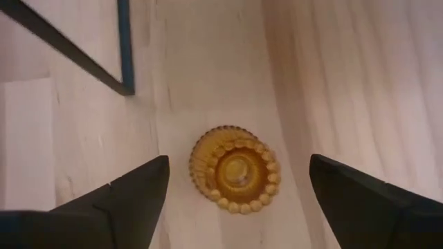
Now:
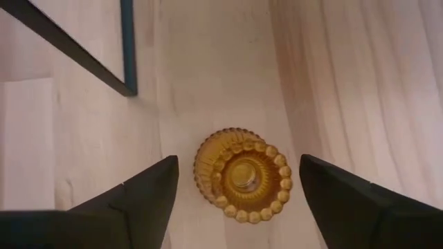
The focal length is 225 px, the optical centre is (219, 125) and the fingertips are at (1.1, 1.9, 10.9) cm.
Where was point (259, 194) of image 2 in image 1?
[250, 188]
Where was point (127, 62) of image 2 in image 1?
[125, 62]
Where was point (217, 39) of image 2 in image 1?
[212, 39]
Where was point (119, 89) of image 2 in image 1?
[117, 88]
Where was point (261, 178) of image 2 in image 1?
[253, 173]
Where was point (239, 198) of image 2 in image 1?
[232, 192]
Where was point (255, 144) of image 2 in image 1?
[246, 142]
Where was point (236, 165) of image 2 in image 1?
[229, 161]
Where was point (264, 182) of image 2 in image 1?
[255, 177]
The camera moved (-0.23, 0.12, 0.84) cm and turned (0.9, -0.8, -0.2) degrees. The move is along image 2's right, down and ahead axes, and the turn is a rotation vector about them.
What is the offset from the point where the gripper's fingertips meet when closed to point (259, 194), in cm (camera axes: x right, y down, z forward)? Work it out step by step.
Same point in image 1: (250, 188)
Lens distortion: small
Corrected for the turn = (250, 188) rotated by (-0.9, 0.8, 0.2) degrees = (253, 192)
Shift in x = 253 - 259 = -6 px, too small to triangulate
Estimated depth ~ 10.4 cm
Right of the camera = (x - centre x) * depth / focal length = (259 - 219) * 10.4 / 225 = 1.8 cm
Down from the camera = (y - centre y) * depth / focal length = (194 - 125) * 10.4 / 225 = 3.2 cm
Offset = (right, down, depth) - fingertips = (1.8, 3.2, 10.4) - (1.1, 1.9, 10.9) = (0.7, 1.3, -0.5) cm
If I closed now, would that point be between the fingertips? maybe
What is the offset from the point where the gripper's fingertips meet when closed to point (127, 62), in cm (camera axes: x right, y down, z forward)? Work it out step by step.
Same point in image 1: (125, 62)
Lens distortion: small
Corrected for the turn = (125, 62) rotated by (-0.9, 0.8, 0.2) degrees = (129, 66)
Shift in y = 66 - 62 = 4 px, too small to triangulate
Estimated depth ~ 20.3 cm
Right of the camera = (x - centre x) * depth / focal length = (127 - 219) * 20.3 / 225 = -8.3 cm
Down from the camera = (y - centre y) * depth / focal length = (62 - 125) * 20.3 / 225 = -5.7 cm
Offset = (right, down, depth) - fingertips = (-8.3, -5.7, 20.3) - (1.1, 1.9, 10.9) = (-9.4, -7.6, 9.4) cm
If I closed now, would that point be between the fingertips? no
